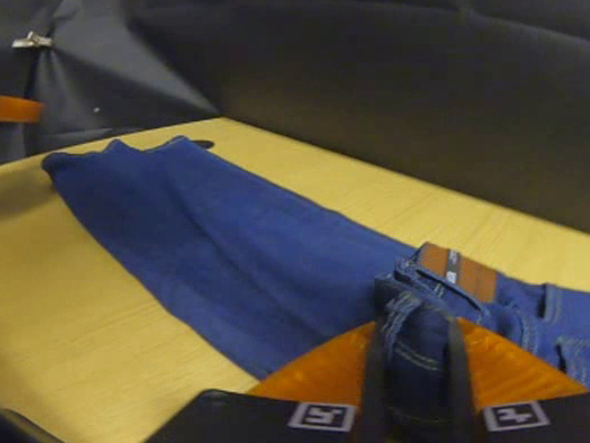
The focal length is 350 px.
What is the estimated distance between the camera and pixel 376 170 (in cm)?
39.8

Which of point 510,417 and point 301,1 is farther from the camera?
point 301,1

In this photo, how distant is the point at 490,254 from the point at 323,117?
279 millimetres

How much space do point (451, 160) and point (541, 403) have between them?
317 mm

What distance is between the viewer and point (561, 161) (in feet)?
0.772

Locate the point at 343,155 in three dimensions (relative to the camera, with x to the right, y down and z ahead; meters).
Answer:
(0.062, -0.097, 0.439)

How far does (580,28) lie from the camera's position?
14.9 cm

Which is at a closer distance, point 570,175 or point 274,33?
point 570,175

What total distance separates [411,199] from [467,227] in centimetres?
6.9

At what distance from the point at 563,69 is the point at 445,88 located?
0.382 ft

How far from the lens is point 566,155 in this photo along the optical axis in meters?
0.228

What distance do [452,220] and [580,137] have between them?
0.496 ft

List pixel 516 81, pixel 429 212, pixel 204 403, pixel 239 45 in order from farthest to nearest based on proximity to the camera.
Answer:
pixel 239 45 → pixel 429 212 → pixel 516 81 → pixel 204 403

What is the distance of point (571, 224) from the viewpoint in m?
0.264

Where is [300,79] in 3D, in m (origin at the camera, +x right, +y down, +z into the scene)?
(-0.004, -0.199, 0.401)

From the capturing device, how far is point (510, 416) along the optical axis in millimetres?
56

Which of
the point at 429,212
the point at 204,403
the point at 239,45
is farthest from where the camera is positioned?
the point at 239,45

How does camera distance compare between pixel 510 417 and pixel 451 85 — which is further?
pixel 451 85

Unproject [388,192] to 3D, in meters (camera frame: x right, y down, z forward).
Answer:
(0.098, -0.035, 0.349)

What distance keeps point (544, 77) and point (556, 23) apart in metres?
0.059

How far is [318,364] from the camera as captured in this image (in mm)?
108

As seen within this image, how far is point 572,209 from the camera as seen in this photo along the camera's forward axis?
25.4 cm

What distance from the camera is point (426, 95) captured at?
298mm
